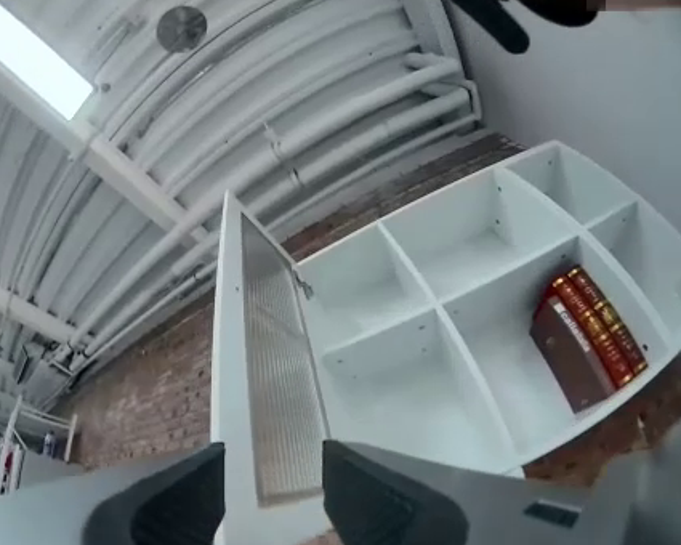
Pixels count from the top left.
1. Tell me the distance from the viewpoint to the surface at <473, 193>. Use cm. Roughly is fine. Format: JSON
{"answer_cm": 73}
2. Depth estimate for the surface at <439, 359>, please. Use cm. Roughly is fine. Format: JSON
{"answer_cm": 63}
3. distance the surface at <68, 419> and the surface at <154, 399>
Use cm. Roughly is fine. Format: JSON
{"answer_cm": 203}
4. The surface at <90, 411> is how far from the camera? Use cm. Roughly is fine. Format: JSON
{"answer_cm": 118}
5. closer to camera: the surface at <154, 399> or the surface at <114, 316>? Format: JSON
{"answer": "surface at <154, 399>"}
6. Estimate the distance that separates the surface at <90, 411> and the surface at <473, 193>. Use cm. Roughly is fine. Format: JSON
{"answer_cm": 299}
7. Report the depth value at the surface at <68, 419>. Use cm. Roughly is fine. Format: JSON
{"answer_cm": 125}
